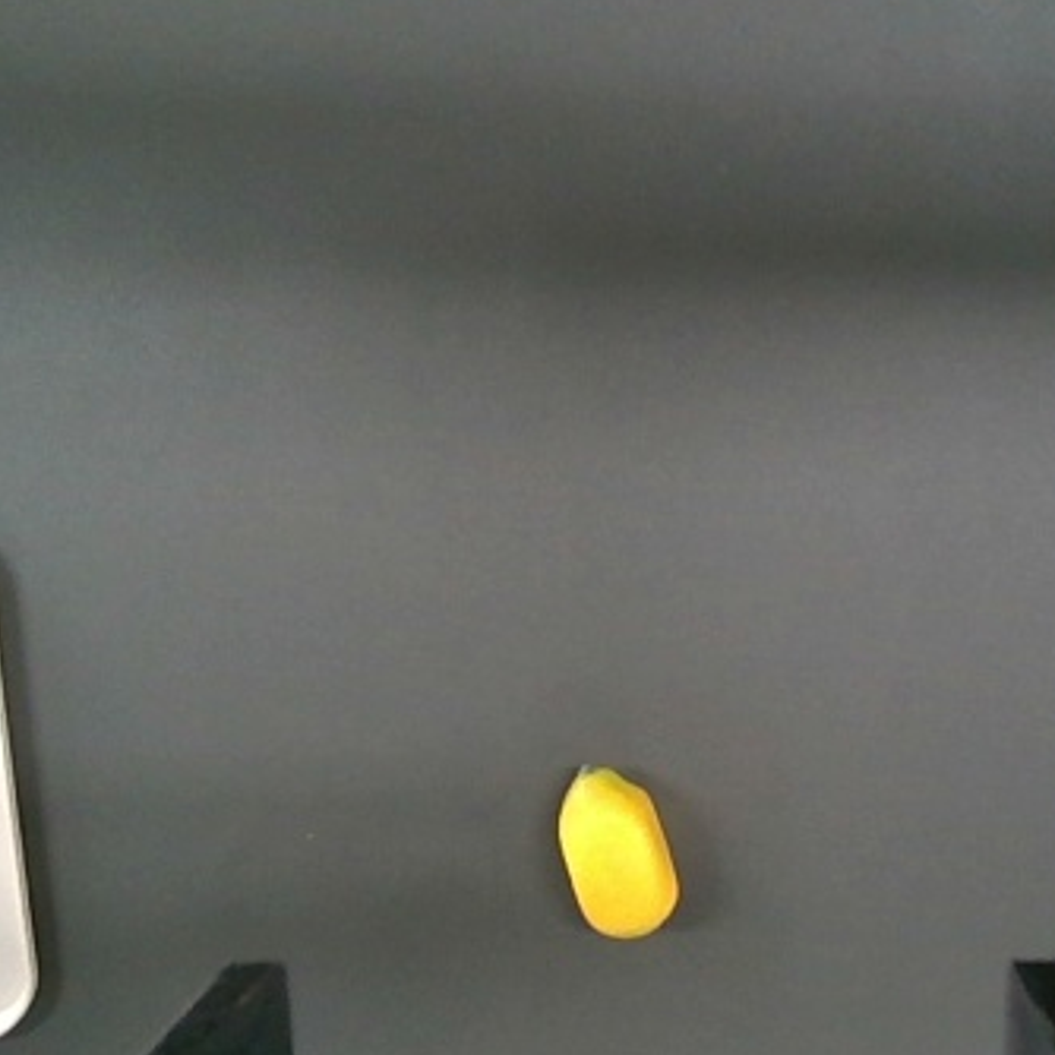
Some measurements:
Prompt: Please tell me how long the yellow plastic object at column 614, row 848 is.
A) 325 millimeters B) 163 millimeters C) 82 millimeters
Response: C)

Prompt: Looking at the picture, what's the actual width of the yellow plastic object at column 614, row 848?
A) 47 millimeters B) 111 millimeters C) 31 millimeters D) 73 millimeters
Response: A)

